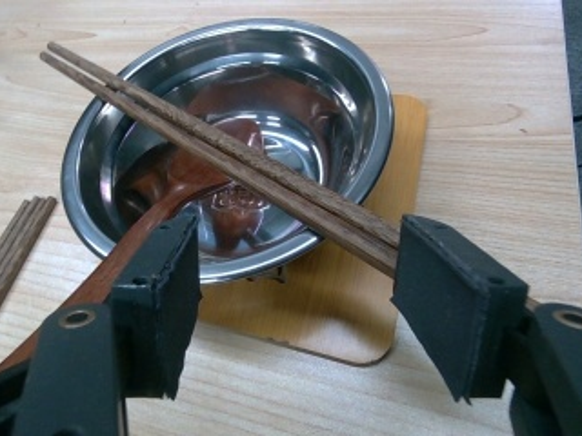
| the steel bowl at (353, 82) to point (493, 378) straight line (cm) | 12.6 |
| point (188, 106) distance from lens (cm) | 20.1 |
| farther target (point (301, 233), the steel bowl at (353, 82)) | steel bowl at (353, 82) |
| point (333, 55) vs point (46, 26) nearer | point (333, 55) |
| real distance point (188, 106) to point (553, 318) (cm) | 18.0 |
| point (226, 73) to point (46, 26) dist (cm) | 22.6 |
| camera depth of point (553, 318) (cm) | 6.9 |
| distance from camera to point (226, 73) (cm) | 19.9 |
